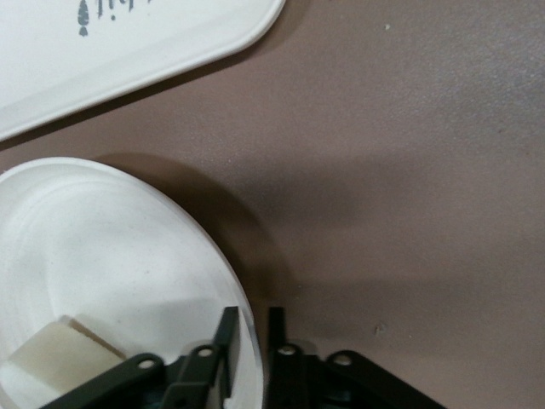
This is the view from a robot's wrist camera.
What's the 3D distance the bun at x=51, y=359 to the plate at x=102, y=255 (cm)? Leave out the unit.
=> 6
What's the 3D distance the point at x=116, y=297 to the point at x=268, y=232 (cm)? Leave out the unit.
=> 10
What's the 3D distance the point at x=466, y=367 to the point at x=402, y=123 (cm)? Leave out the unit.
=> 11
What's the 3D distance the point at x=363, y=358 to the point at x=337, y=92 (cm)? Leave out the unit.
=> 10
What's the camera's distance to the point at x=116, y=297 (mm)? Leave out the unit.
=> 191
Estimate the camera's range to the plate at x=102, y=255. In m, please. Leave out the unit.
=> 0.19
